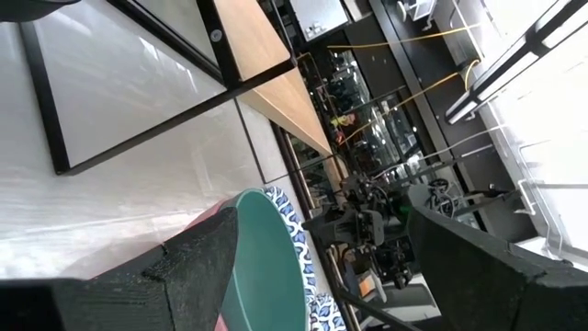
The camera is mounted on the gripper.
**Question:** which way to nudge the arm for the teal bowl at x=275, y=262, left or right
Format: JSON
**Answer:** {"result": "left"}

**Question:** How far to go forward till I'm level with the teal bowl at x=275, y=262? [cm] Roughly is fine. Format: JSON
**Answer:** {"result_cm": 15}

